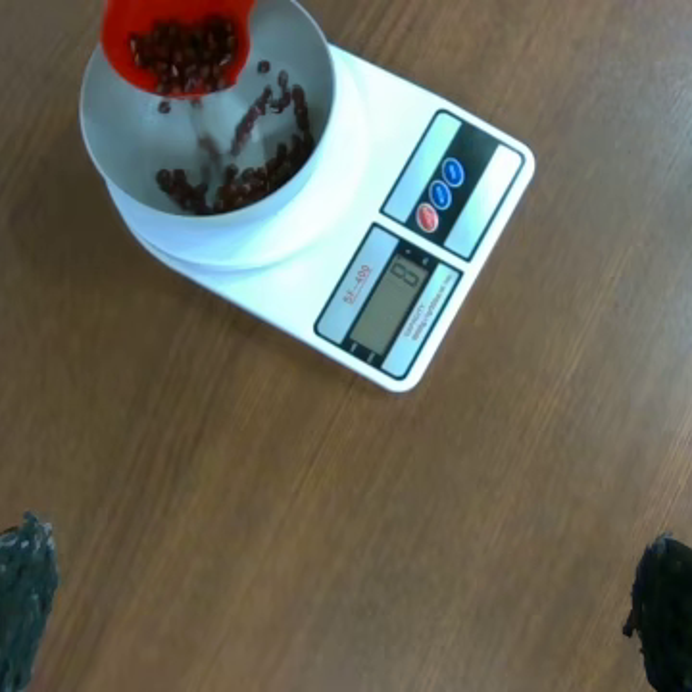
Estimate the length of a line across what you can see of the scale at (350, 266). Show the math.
Physical size ≈ 15.4 cm
Edge pixels: (246, 311), (381, 69)
Apparent size = √((381 − 246)² + (311 − 69)²) = 277 px
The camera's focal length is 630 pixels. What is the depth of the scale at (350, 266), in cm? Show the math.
Distance from the camera = focal length × physical size ÷ apparent size = 630 × 15.4 ÷ 277 = 35.0 cm
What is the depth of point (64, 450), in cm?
35.5
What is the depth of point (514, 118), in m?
0.361
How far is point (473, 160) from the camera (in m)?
0.340
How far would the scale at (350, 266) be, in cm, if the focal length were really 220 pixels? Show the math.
Distance from the camera = focal length × physical size ÷ apparent size = 220 × 15.4 ÷ 277 = 12.2 cm
